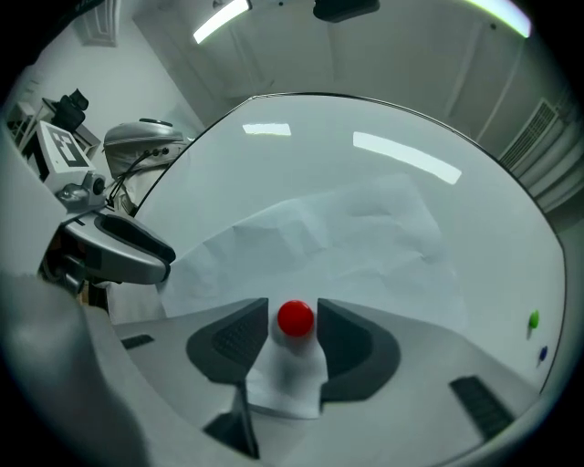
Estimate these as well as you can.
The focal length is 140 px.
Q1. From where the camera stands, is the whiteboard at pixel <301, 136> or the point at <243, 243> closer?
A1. The point at <243, 243>.

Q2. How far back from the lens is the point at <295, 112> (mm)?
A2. ~236 mm.

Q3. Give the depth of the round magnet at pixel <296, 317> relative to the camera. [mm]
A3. ~105 mm.

